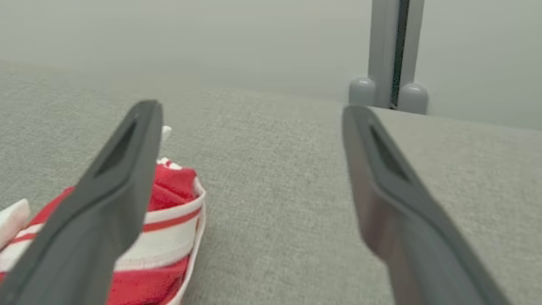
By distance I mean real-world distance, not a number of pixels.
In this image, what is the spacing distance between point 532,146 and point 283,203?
0.192 m

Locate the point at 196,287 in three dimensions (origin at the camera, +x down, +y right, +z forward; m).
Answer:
(0.064, -0.036, 0.229)

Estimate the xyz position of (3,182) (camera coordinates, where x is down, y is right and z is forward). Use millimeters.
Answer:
(20, -177, 301)

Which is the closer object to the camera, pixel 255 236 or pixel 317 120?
pixel 255 236

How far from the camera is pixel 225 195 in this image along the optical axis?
0.929 ft

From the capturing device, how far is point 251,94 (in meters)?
0.419

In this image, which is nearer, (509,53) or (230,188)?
(230,188)

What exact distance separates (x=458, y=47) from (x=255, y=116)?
13.72 inches

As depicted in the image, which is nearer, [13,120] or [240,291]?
[240,291]

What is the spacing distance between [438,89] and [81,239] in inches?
24.52

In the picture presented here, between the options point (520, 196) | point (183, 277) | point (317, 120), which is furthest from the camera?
point (317, 120)

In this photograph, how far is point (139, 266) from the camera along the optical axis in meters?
0.186

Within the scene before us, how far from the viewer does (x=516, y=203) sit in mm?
275

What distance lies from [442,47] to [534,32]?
4.18 inches

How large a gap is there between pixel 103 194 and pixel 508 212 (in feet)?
0.826

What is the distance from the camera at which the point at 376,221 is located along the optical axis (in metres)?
0.084

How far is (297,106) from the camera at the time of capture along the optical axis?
39.1 centimetres

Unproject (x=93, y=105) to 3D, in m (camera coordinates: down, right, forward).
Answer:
(-0.040, -0.155, 0.393)

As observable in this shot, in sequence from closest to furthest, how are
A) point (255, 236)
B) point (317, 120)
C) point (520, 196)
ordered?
point (255, 236) < point (520, 196) < point (317, 120)

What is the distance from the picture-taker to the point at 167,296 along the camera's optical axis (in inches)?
7.39

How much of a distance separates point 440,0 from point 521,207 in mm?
366

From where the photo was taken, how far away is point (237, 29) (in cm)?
68.1

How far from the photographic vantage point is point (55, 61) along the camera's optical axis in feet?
2.846
